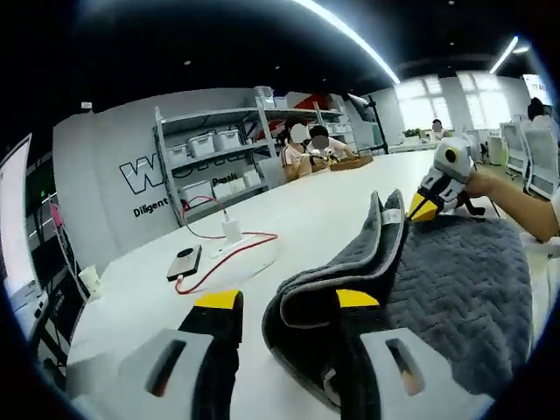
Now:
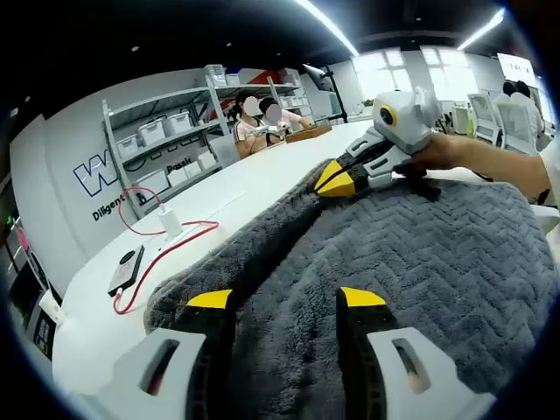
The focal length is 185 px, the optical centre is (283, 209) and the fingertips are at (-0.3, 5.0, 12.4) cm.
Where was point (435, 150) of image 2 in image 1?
[473, 184]
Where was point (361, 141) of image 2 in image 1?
[429, 177]
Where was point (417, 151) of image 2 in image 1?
[466, 182]
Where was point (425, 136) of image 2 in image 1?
[470, 171]
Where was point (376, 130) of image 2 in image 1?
[437, 169]
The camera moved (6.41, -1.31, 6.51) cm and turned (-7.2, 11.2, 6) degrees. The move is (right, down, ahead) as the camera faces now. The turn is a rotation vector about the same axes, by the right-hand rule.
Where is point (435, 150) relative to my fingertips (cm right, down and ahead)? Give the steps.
In image 1: (473, 184)
Lens distortion: too large to triangulate
Estimated depth ~ 16.8 cm
Right of the camera ~ 19.5 cm
Down from the camera ~ -7.5 cm
From the fingertips = (right, down, depth) - fingertips = (19.5, -7.5, 16.8) - (-0.3, 5.0, 12.4) = (19.8, -12.5, 4.4) cm
Would closing now pinch that exact spot? no
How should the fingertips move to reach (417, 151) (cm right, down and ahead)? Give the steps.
In image 1: (466, 182)
Lens distortion: too large to triangulate
Estimated depth ~ 17.8 cm
Right of the camera ~ 16.9 cm
Down from the camera ~ -7.2 cm
From the fingertips = (right, down, depth) - fingertips = (16.9, -7.2, 17.8) - (-0.3, 5.0, 12.4) = (17.2, -12.2, 5.4) cm
Would closing now pinch that exact spot? no
